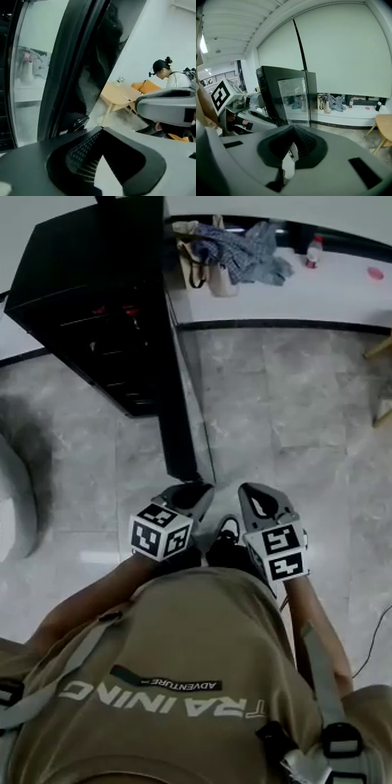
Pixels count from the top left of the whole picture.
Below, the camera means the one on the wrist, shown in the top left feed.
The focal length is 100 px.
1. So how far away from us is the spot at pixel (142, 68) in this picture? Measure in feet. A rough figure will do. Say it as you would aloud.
seven feet
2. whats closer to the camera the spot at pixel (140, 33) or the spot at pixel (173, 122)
the spot at pixel (173, 122)
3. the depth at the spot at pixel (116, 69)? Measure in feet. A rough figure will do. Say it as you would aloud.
five feet
